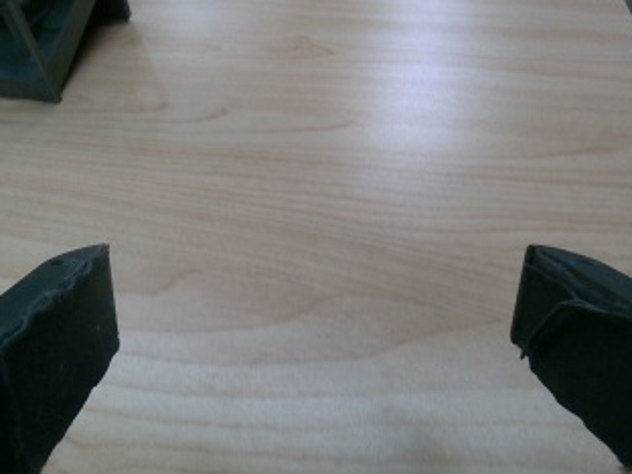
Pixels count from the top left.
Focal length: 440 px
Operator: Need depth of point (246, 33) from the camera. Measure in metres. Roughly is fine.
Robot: About 0.27 metres.
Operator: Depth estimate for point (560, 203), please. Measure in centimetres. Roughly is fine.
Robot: About 19 centimetres.
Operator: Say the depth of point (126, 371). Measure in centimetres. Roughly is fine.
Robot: About 14 centimetres.
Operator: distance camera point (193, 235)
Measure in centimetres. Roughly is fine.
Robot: About 18 centimetres.
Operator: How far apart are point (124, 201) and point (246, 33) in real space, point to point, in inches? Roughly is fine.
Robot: About 6 inches.
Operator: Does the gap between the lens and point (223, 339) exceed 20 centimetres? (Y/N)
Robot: N.
